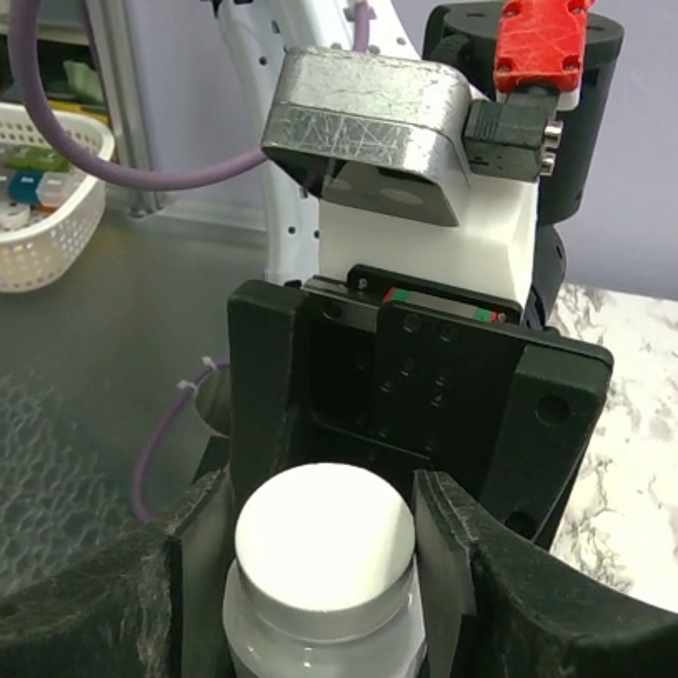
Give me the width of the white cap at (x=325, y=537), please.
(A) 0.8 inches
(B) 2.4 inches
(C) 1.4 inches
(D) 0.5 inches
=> C
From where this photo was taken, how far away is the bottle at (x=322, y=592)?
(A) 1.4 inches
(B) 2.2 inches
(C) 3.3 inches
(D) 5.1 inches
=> D
